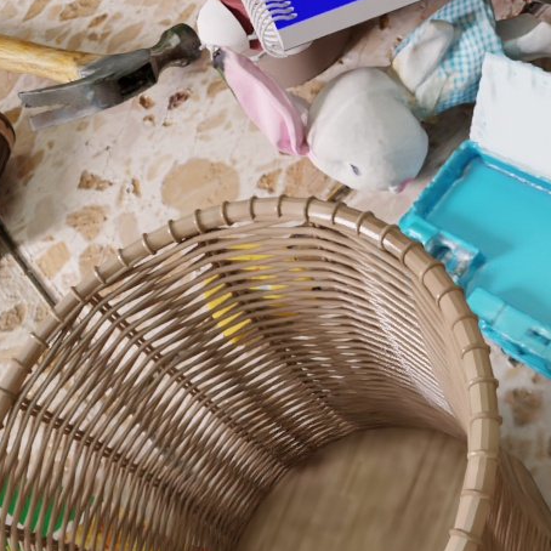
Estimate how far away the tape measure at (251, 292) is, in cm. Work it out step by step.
Edges: (201, 289), (313, 289)
Actual size ≈ 6.8 cm
Apparent size = 313 − 201 = 112 px
Focal length ≈ 1110 px
Depth = focal length × actual size / apparent size = 1110 × 6.8 / 112 = 67.4 cm
